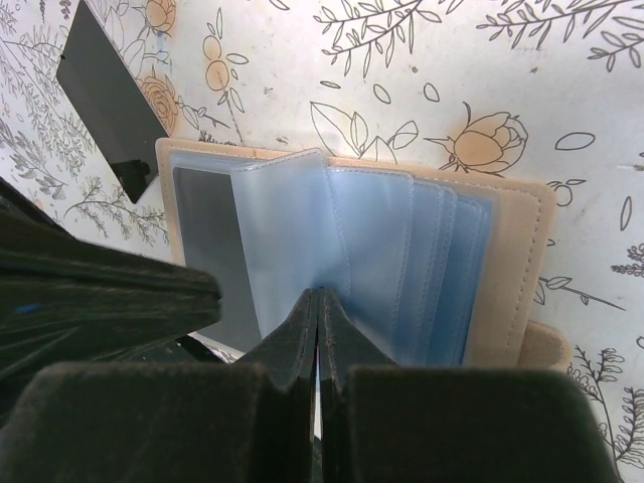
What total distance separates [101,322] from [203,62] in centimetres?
10.9

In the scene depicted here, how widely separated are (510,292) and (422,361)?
0.040 meters

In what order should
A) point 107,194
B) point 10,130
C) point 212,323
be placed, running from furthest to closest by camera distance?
point 10,130 → point 107,194 → point 212,323

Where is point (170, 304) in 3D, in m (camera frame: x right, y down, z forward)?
(-0.042, 0.016, 0.110)

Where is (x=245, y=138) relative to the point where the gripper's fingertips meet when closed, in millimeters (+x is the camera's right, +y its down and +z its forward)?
(-29, -62, 7)

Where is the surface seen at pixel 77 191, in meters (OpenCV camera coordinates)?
(-0.152, -0.033, 0.243)

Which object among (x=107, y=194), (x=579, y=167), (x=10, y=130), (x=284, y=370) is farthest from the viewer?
(x=10, y=130)

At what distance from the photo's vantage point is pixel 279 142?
14.8 centimetres

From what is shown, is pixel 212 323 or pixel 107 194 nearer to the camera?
pixel 212 323

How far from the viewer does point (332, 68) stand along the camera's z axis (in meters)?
0.127

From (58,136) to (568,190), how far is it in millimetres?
265

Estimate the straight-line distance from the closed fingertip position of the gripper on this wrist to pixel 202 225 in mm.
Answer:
67

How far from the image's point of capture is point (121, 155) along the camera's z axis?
20.6 cm

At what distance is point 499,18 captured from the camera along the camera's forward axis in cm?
9.9

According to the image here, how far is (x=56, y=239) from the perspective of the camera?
96mm

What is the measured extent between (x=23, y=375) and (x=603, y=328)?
16.0 cm

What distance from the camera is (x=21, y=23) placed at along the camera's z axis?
21.9cm

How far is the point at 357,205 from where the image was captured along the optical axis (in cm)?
13.5

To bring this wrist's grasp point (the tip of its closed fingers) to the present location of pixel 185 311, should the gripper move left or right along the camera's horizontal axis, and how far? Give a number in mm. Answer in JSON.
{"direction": "left", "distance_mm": 38}

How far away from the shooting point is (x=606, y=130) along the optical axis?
9.4cm

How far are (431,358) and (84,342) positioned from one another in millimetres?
106

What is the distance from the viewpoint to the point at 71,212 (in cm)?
25.7

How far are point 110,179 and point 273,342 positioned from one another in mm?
177

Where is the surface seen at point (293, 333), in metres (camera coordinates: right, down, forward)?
(-0.007, 0.022, 0.098)

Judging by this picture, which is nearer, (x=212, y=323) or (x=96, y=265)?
(x=96, y=265)

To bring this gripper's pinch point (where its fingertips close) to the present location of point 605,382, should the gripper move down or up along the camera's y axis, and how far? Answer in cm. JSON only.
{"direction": "down", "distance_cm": 2.0}

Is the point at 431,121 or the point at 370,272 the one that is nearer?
the point at 431,121
